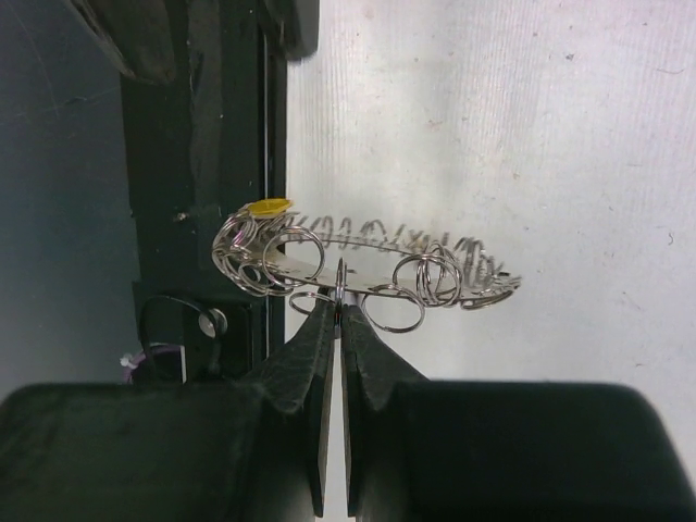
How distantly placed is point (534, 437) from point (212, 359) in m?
0.424

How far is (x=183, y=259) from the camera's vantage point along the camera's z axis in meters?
0.417

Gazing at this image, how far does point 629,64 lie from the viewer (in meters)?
0.312

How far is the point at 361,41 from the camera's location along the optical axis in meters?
0.343

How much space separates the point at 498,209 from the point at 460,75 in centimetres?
11.1

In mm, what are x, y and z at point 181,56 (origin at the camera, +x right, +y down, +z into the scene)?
(-145, -179, 374)

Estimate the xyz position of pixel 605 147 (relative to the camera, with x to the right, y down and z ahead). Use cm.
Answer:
(20.0, -8.7, 32.7)

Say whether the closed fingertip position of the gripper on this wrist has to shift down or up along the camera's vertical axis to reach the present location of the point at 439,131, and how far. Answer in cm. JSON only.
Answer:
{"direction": "up", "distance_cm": 12.3}

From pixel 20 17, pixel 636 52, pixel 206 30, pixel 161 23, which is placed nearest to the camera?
pixel 161 23

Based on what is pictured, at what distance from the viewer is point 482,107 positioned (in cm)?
33.7

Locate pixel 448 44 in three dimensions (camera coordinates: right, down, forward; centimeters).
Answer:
(8.0, -16.8, 33.2)

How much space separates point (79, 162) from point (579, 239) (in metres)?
0.462

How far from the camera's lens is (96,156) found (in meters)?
0.411

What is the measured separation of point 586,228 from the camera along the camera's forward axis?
0.342 metres

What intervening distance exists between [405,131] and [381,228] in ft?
0.275

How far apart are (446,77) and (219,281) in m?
0.273

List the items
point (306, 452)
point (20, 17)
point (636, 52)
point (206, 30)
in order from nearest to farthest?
point (306, 452) → point (636, 52) → point (206, 30) → point (20, 17)

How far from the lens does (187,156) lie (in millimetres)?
393

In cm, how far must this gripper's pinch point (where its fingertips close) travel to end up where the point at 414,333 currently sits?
25.4

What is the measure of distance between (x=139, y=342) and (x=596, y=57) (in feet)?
1.601

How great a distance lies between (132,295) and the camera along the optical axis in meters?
0.439

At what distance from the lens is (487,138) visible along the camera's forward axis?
1.120 ft

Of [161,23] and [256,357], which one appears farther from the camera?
[256,357]

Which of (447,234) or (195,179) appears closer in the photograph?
(447,234)

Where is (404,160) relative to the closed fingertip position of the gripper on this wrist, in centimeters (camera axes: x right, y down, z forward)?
(5.2, -10.1, 20.8)

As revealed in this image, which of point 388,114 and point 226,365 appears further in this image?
point 226,365

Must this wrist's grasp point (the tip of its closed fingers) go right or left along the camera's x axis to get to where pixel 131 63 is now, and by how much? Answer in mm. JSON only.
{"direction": "left", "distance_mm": 41}
